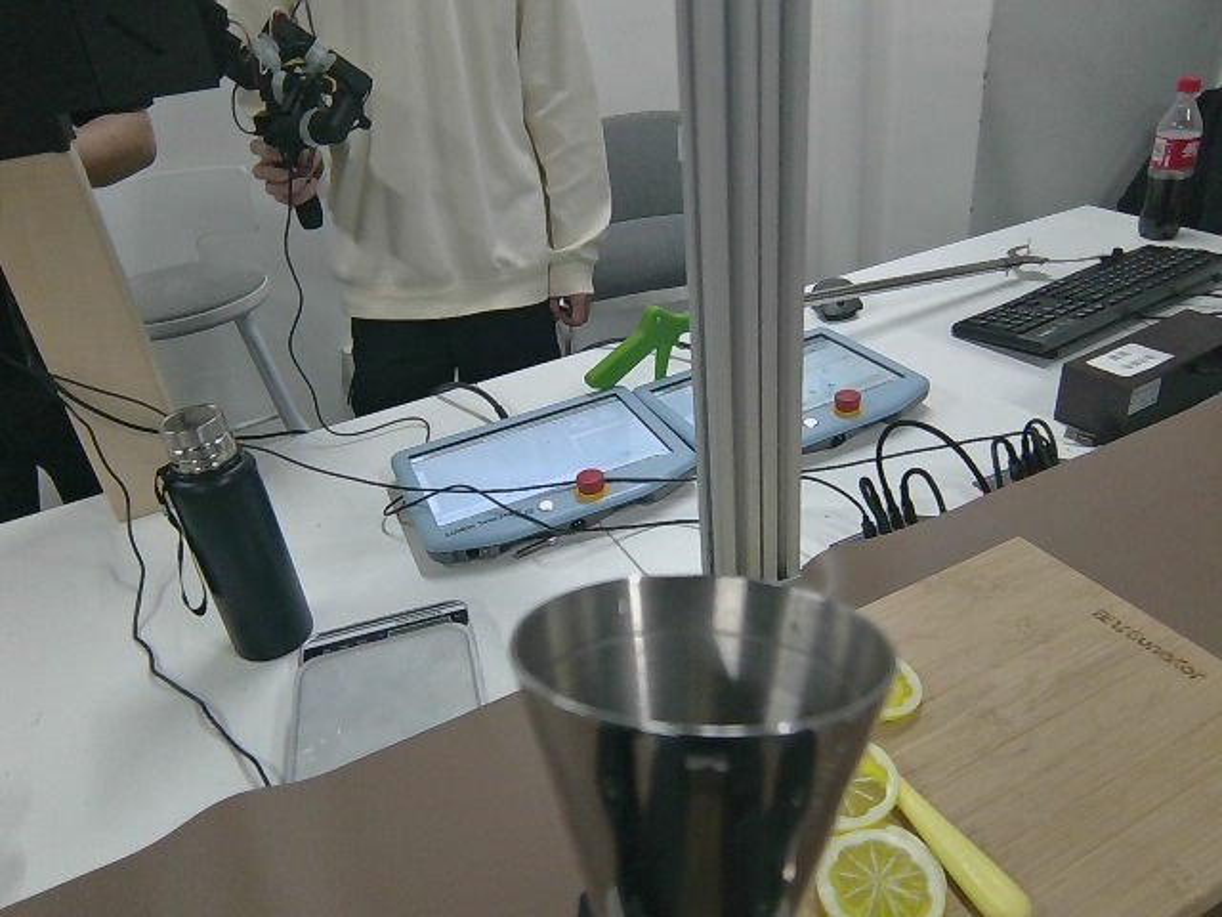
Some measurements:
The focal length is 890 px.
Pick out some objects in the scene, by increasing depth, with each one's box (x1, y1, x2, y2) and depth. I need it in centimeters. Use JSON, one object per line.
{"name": "lemon slice", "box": [815, 827, 947, 917], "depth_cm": 41.6}
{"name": "lemon slice", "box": [834, 743, 899, 831], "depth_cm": 45.2}
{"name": "wooden cutting board", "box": [863, 539, 1222, 917], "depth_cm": 48.6}
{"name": "lemon slice", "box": [880, 659, 924, 722], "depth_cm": 50.9}
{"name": "clear plastic tray", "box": [286, 602, 485, 781], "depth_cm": 69.2}
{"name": "black box", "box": [1054, 309, 1222, 445], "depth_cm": 93.1}
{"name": "green clamp", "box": [584, 306, 689, 390], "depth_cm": 107.6}
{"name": "black keyboard", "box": [951, 245, 1222, 357], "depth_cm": 118.0}
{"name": "cola bottle", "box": [1138, 76, 1203, 241], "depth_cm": 135.2}

